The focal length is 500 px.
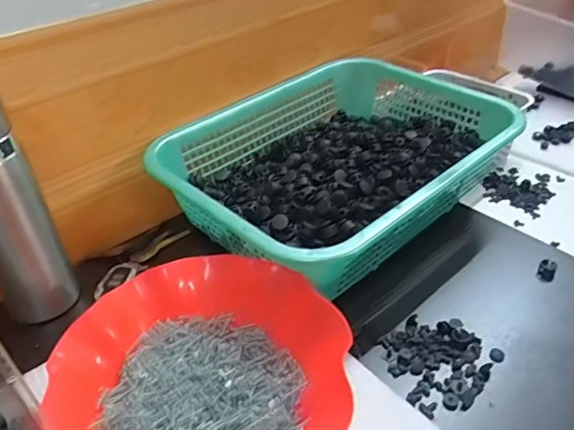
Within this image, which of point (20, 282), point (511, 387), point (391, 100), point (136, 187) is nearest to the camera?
point (511, 387)

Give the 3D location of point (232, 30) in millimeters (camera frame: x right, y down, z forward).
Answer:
(-68, -231, 630)

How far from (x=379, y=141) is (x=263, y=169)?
155mm

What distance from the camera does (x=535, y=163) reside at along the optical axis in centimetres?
94.7

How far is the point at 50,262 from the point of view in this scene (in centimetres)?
50.8

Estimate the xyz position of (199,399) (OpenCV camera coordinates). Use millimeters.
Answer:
(-69, 145, 396)

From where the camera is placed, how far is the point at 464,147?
60.9 cm

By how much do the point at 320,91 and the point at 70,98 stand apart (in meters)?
0.350

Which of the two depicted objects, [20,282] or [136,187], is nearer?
[20,282]

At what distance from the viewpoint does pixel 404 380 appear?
1.450ft

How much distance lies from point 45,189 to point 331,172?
0.314 m

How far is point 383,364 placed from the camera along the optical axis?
1.503 feet

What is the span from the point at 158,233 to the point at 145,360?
0.696ft

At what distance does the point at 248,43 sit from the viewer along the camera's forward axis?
649mm

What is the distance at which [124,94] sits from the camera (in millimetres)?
580

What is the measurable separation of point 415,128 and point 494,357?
1.035ft

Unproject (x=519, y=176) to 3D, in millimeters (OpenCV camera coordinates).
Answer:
(413, -69, 892)

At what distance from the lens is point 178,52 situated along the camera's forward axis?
603 mm

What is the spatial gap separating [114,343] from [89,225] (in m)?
0.186

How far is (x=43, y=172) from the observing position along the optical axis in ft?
1.776

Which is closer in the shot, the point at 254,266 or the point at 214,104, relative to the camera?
the point at 254,266

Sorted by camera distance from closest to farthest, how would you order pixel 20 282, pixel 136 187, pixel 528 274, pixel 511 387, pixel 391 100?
pixel 511 387
pixel 20 282
pixel 528 274
pixel 136 187
pixel 391 100
